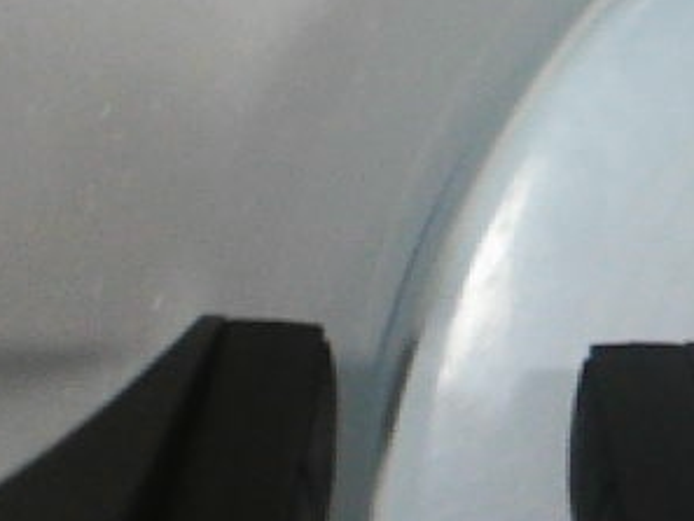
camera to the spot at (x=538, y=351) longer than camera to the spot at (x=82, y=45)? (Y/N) Y
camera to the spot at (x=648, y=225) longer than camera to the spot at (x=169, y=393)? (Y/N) Y
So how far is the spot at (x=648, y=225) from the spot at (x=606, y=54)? 24 mm
